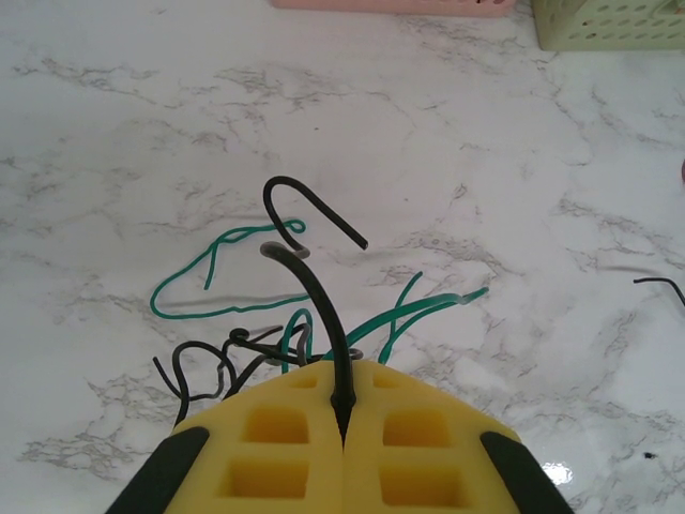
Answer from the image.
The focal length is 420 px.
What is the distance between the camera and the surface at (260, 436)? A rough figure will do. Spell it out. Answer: seven centimetres
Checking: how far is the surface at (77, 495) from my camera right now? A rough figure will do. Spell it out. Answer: twenty-six centimetres
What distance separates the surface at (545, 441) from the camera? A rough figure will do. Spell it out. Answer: twenty-nine centimetres
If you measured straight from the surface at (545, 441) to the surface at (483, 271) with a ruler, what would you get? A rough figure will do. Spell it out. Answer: thirteen centimetres
